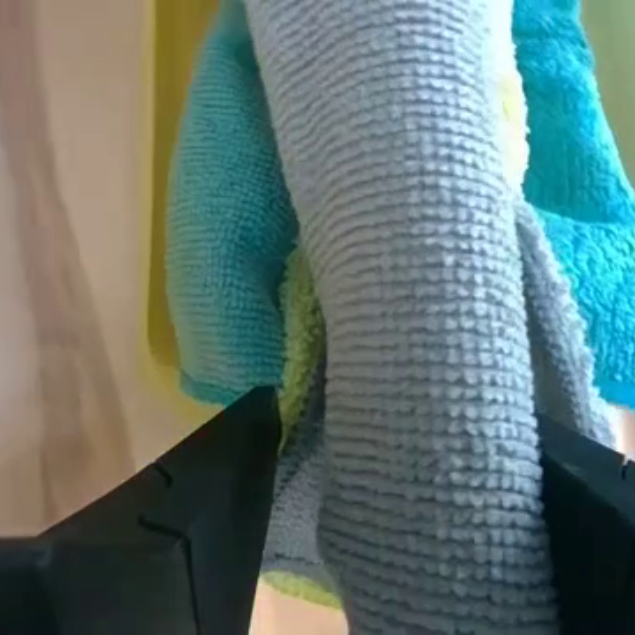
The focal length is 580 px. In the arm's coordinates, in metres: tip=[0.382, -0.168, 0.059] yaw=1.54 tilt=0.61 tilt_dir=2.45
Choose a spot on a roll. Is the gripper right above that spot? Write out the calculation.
Roll: at (406, 302)
Where the gripper would land: (274, 401)
Offset right in the picture ≈ -0.014 m (as if seen from straight overhead; perspective puts the point's pixel right of the landing spot)
Offset up in the picture ≈ 0.016 m
Picture right, in the arm's axes = (cos(yaw), sin(yaw)) = (cos(1.54), sin(1.54)) = (0.031, 1.000)
Picture up, in the arm's axes = (-sin(yaw), cos(yaw)) = (-1.000, 0.031)
Move = offset right × picture right + offset up × picture up = -0.014 × (0.031, 1.000) + 0.016 × (-1.000, 0.031) = (-0.016, -0.014) m
Goal = tip + move = (0.382, -0.168) + (-0.016, -0.014) = (0.366, -0.182) m
Distance to move = √((-0.016)² + (-0.014)²) = 0.021 m
Lined up (within 0.02 m)? 0.021 ≥ 0.02, so no
